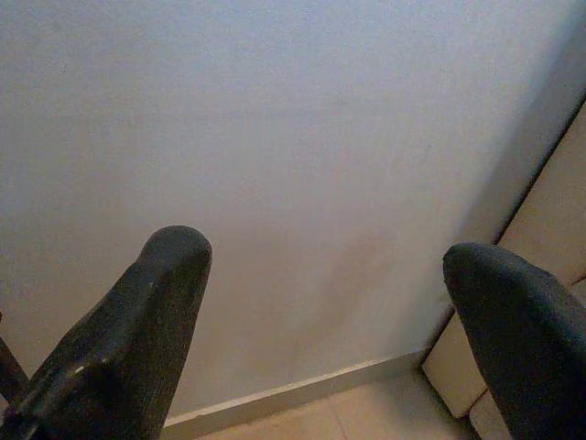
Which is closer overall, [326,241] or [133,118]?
[133,118]

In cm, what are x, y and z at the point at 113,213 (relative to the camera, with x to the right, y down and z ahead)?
(-18.2, -0.8, 37.2)

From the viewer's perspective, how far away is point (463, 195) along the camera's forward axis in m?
0.567

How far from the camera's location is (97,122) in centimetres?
31.1

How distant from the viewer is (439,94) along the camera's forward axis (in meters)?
0.429

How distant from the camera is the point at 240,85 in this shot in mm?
336

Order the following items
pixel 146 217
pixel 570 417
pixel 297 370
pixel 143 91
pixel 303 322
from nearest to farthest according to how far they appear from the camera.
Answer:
pixel 570 417 → pixel 143 91 → pixel 146 217 → pixel 303 322 → pixel 297 370

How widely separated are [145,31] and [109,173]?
0.131 metres

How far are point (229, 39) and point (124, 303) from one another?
11.52 inches

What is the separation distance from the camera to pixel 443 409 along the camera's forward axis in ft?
2.788

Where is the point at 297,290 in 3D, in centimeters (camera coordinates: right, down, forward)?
(0.1, 10.4, 57.0)

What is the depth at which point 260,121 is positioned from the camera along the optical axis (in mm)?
367

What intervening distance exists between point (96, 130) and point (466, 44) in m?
0.376

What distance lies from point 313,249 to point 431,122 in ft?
0.730

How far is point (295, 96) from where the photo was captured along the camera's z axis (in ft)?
1.191

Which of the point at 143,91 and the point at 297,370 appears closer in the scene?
the point at 143,91

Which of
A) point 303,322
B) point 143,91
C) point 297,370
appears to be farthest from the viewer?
point 297,370

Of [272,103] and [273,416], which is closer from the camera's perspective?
[272,103]

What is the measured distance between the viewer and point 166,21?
0.926 ft

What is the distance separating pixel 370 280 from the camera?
62.4 centimetres

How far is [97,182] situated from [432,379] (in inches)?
33.56

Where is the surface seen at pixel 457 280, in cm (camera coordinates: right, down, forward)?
(4.2, 1.5, 9.9)

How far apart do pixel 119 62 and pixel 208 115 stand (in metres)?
0.082
